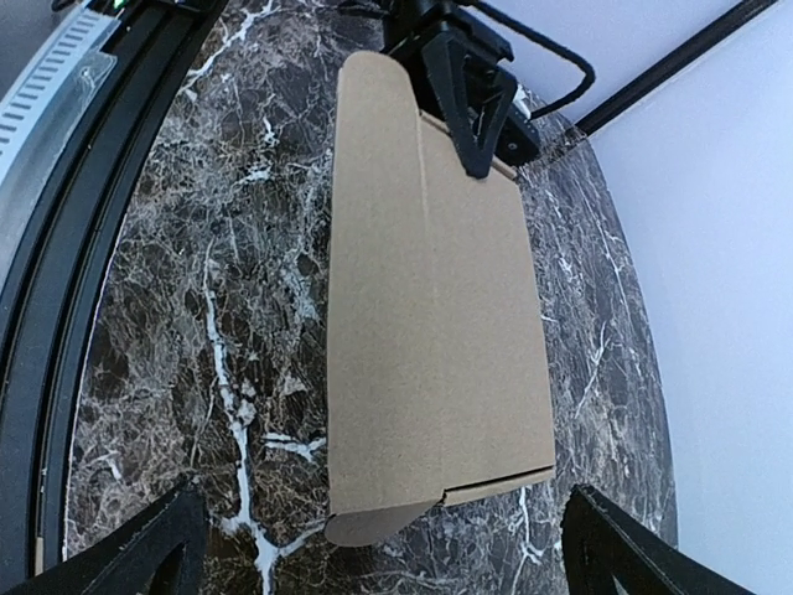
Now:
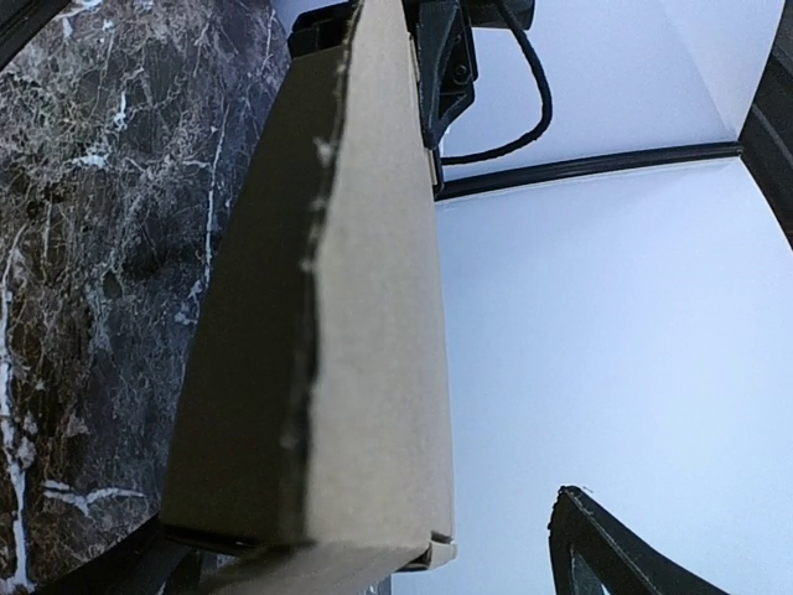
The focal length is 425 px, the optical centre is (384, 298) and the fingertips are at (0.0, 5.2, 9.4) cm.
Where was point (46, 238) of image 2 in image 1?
[234, 244]
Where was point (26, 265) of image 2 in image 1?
[222, 268]
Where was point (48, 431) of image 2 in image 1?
[266, 393]
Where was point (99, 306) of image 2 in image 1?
[298, 284]
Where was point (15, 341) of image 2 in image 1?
[224, 326]
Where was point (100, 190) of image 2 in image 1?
[273, 195]
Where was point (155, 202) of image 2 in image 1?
[329, 189]
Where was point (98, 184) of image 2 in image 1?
[269, 191]
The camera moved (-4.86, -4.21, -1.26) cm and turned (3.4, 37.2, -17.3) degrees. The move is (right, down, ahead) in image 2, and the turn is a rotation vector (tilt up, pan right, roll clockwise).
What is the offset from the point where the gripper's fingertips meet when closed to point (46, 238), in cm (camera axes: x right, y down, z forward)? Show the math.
In image 1: (234, 244)
Lens distortion: too large to triangulate
Depth ≈ 17.1 cm
Right of the camera ≈ -17.6 cm
Down from the camera ≈ -3.1 cm
Offset = (right, down, depth) - fingertips = (-17.6, -3.1, 17.1) - (0.0, 5.2, 9.4) = (-17.6, -8.3, 7.7) cm
Between the fingers? no
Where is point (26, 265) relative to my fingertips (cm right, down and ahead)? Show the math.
In image 1: (222, 268)
Lens distortion: too large to triangulate
Depth ≈ 15.8 cm
Right of the camera ≈ -17.8 cm
Down from the camera ≈ -1.6 cm
Offset = (right, down, depth) - fingertips = (-17.8, -1.6, 15.8) - (0.0, 5.2, 9.4) = (-17.8, -6.8, 6.4) cm
Between the fingers? no
